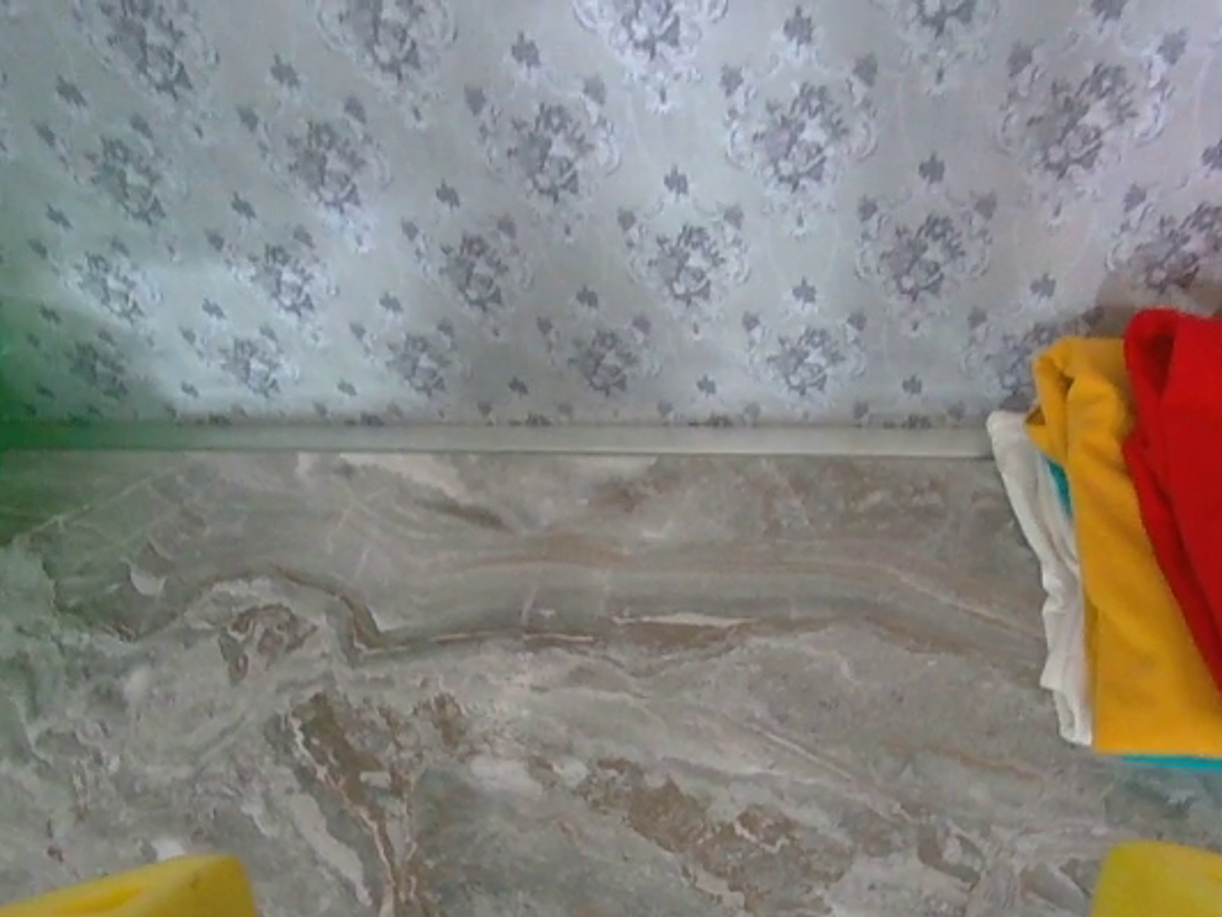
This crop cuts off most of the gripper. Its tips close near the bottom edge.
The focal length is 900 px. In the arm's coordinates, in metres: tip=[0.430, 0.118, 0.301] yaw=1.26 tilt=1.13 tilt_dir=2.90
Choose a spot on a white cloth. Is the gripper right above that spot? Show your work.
White cloth: at (1025, 476)
Going straight down, the gripper lands: below the image
Gap right in the image ≈ 0.144 m
Gap up in the image ≈ 0.283 m
Image right, in the arm's axes = (cos(yaw), sin(yaw)) = (cos(1.26), sin(1.26)) = (0.306, 0.952)
Image up, in the arm's axes = (-sin(yaw), cos(yaw)) = (-0.952, 0.306)
Move = gap right · image right + gap up · image up = 0.144 · (0.306, 0.952) + 0.283 · (-0.952, 0.306) = (-0.225, 0.224) m
Goal = tip + move = (0.430, 0.118) + (-0.225, 0.224) = (0.205, 0.342) m
Length of the move = √((-0.225)² + 0.224²) = 0.317 m
Lined up (within 0.02 m)? 0.317 ≥ 0.02, so no
